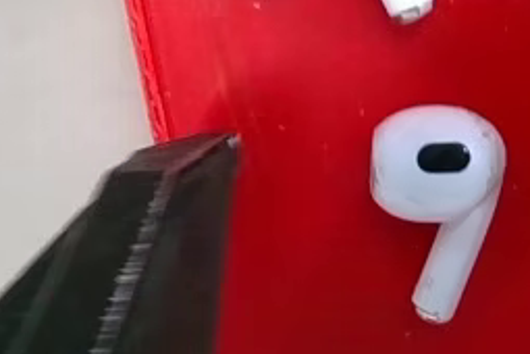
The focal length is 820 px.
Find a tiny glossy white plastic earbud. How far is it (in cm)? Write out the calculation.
Pixel: (439, 157)
Edges: (437, 107), (437, 321)
Apparent size = 321 − 107 = 214 px
Real size ≈ 2.9 cm
Distance = focal length × real size / apparent size = 820 × 2.9 / 214 = 11.1 cm
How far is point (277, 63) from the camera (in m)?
0.111
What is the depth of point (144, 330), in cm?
6.5
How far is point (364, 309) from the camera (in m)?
0.114
